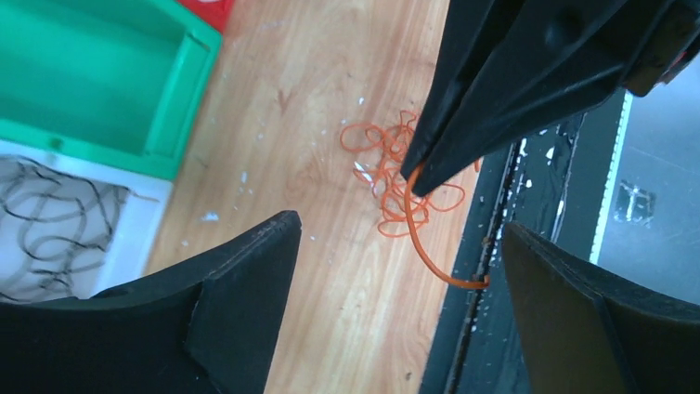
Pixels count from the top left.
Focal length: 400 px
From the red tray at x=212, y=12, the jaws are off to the right as seen in the photo.
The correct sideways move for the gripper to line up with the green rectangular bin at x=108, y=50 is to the left.
